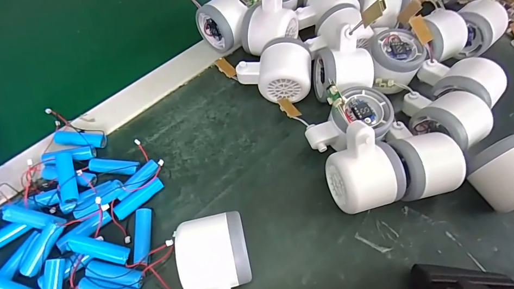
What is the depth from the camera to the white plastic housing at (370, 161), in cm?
29.2
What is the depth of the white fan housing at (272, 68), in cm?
36.1
